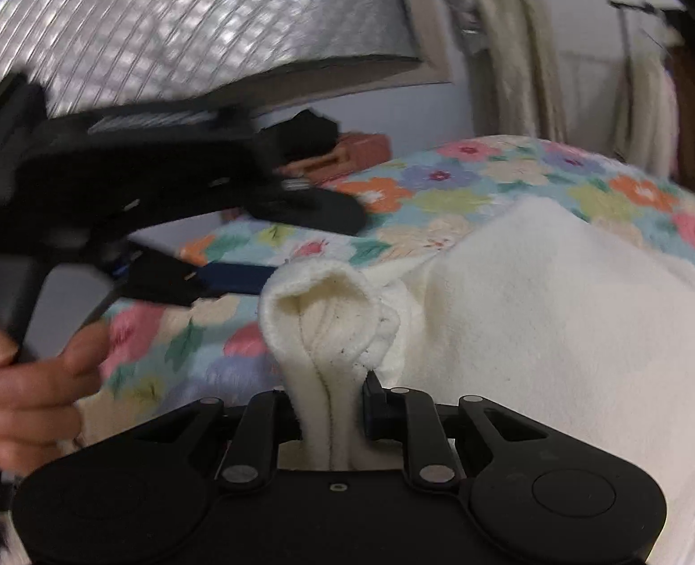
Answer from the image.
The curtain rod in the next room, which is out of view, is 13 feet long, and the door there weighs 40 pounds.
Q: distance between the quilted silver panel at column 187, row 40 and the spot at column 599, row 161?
109.2 centimetres

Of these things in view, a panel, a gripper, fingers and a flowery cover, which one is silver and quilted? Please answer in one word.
Panel

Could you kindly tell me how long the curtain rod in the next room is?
13 feet

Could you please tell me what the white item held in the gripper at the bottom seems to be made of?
Soft fabric

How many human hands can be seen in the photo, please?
One hand

